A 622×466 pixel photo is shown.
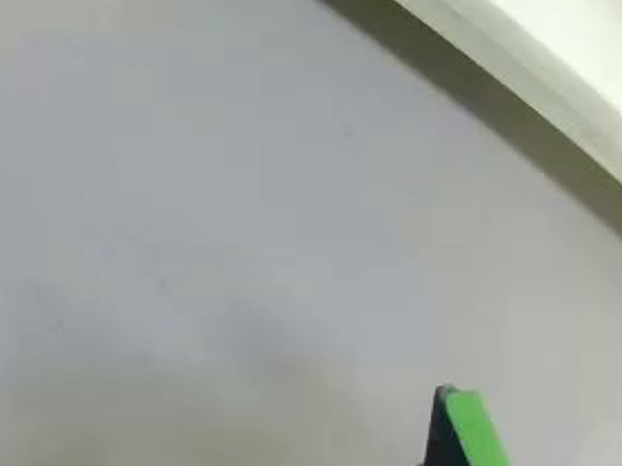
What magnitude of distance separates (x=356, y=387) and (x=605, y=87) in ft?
0.403

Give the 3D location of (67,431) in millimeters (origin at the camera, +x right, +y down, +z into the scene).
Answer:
(-74, 63, 237)

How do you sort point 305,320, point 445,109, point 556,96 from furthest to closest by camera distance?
1. point 445,109
2. point 305,320
3. point 556,96

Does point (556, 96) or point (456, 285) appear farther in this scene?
point (456, 285)

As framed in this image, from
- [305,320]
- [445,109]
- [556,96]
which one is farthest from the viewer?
[445,109]

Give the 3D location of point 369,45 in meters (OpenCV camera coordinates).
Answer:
(0.021, -0.065, 0.277)

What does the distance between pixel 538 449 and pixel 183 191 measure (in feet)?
0.513

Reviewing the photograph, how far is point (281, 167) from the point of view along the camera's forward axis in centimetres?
26.4

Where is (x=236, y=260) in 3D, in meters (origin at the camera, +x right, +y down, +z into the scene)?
(-0.024, 0.009, 0.257)

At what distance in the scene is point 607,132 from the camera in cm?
23.5

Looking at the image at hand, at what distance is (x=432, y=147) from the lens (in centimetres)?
27.9

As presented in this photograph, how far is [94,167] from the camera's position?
24.7cm

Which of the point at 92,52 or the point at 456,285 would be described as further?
the point at 456,285

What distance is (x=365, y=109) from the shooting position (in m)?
0.274

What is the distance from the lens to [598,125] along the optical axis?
234 mm

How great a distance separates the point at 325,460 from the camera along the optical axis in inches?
10.16

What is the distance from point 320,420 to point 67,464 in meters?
0.082

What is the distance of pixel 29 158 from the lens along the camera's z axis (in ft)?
0.794

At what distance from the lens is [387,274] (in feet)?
0.886

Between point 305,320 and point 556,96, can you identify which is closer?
point 556,96

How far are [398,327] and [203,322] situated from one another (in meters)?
0.066

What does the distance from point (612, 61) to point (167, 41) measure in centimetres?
14.1

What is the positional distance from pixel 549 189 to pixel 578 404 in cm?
8.0
